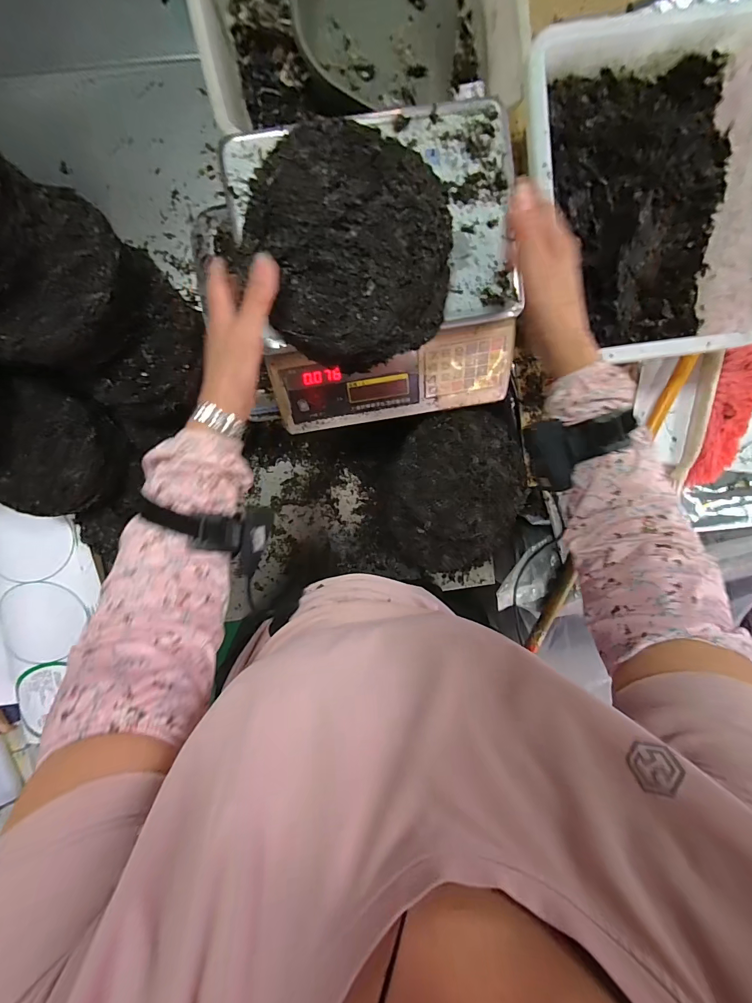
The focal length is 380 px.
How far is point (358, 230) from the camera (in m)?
0.356
